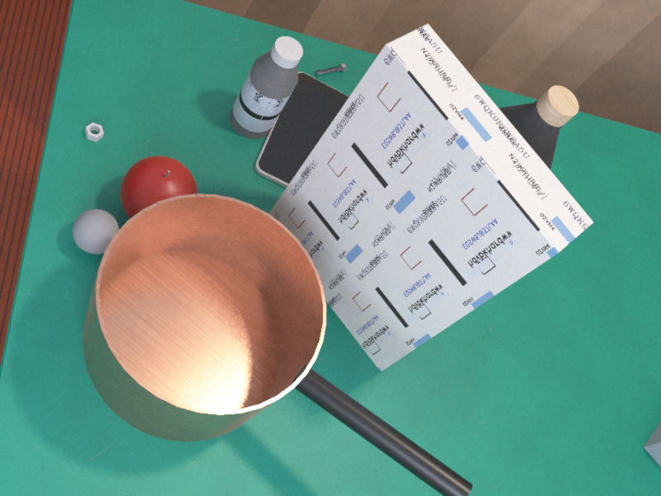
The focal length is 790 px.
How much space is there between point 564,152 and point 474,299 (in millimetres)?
493

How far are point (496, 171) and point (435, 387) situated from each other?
0.332 m

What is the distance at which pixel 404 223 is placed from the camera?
0.694m

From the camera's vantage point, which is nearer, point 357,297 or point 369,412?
point 369,412

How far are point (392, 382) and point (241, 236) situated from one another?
225 millimetres

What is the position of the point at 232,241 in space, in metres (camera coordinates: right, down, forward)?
(-0.096, -0.006, 0.781)

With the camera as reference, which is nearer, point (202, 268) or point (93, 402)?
point (93, 402)

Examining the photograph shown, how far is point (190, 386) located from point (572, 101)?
0.426m

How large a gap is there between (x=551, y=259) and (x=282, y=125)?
37.7 centimetres

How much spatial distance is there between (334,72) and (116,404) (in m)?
0.501

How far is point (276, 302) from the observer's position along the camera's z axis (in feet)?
2.623

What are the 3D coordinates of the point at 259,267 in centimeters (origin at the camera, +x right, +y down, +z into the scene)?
(-7.0, 1.9, 79.3)

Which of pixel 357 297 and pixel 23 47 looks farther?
pixel 23 47

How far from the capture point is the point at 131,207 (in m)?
0.760

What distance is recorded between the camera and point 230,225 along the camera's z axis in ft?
2.483

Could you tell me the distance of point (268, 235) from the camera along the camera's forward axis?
748mm

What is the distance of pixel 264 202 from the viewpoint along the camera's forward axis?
871 mm

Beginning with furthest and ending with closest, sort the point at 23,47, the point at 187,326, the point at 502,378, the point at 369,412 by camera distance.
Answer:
1. the point at 23,47
2. the point at 502,378
3. the point at 187,326
4. the point at 369,412

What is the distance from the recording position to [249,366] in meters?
0.779

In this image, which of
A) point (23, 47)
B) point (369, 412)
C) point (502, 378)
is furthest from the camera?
point (23, 47)

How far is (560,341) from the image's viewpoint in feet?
3.111

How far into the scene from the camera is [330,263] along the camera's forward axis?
0.806m

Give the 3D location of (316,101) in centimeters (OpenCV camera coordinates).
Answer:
(-1.6, -17.5, 95.0)
